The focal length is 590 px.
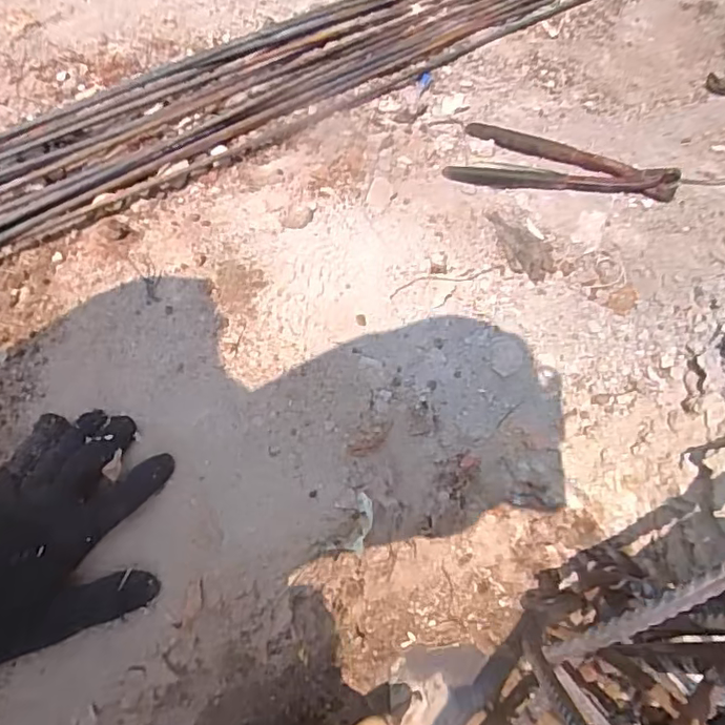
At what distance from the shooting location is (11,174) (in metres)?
0.569

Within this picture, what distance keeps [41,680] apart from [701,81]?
98.0 centimetres

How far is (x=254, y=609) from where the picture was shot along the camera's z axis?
1.413ft

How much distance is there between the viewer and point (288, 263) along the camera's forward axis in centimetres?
57.1

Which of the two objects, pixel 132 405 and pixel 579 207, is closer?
pixel 132 405

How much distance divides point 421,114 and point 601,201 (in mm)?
245

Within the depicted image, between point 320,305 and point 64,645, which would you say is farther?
point 320,305

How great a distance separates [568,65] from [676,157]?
0.237 metres

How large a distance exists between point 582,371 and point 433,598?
0.266m

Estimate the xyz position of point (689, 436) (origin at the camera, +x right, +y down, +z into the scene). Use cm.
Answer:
(24.7, 5.6, 44.6)

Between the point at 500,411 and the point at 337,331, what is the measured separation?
0.158m

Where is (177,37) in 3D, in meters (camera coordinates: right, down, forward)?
(-0.243, -0.426, 0.772)

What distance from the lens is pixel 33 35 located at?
0.787 m

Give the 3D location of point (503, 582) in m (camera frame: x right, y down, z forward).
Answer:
(0.142, 0.222, 0.595)

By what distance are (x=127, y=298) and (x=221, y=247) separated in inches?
4.01

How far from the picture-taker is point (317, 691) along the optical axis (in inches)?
21.39

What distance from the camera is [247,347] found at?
51.2 cm

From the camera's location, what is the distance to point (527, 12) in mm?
866

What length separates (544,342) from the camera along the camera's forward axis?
526 millimetres

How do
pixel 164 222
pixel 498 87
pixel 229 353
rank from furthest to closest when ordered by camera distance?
pixel 498 87 → pixel 164 222 → pixel 229 353

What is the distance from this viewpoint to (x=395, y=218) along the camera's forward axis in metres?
0.610

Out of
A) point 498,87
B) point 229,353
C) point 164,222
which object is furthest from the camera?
point 498,87

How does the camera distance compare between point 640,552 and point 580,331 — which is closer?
point 640,552
